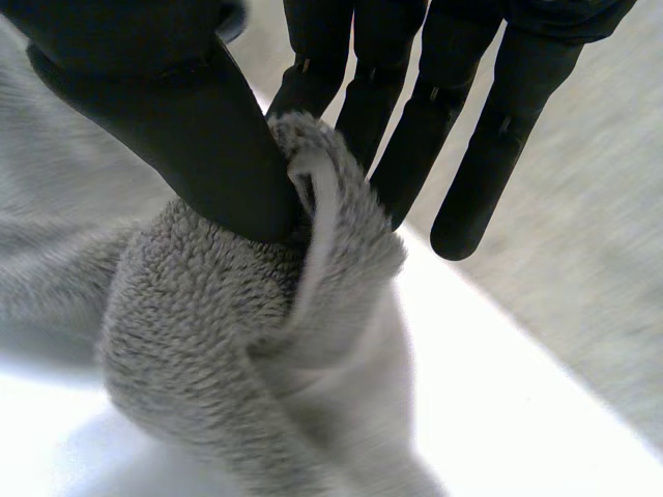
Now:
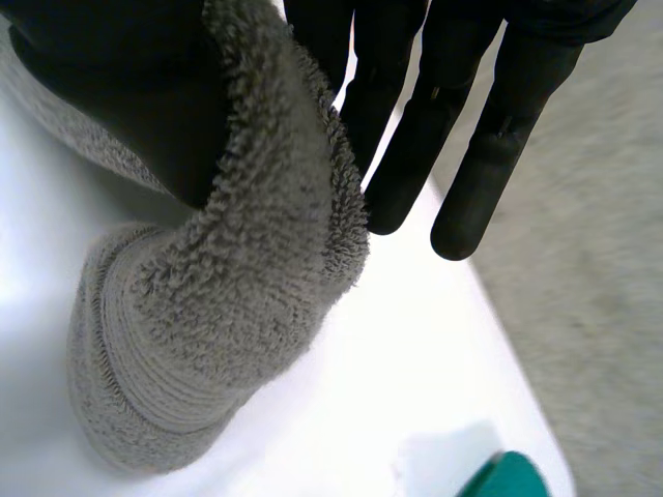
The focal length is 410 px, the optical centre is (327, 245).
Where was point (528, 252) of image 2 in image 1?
[548, 269]
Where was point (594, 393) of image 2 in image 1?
out of view
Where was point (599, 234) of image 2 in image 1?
[614, 223]
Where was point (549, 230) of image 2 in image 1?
[559, 238]
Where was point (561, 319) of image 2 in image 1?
[617, 329]
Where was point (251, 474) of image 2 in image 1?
out of view
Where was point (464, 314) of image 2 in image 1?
[515, 361]
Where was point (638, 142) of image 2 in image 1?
[609, 120]
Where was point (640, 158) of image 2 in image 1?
[619, 135]
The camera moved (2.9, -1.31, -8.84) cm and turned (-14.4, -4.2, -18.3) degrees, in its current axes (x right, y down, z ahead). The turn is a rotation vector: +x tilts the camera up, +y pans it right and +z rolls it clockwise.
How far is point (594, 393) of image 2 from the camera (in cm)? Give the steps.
Match in image 1: out of view, so can't triangulate
Depth by eye ≈ 61.0 cm
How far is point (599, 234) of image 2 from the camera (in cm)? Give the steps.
Match in image 1: (614, 223)
Lens distortion: small
With the camera's turn undone = (614, 223) rotated by (14.4, 4.2, 18.3) degrees = (675, 219)
Shift in x = 675 − 599 = 76 px
Pixels from centre = 675 − 327 = 348 px
Depth = (focal length × move right − pixels from centre × move ahead) ÷ shift = (410 × 2.9 − 348 × (-8.84)) ÷ 76 = (1189 − (-3076.32)) ÷ 76 = 4265.32 ÷ 76 = 56.1 cm
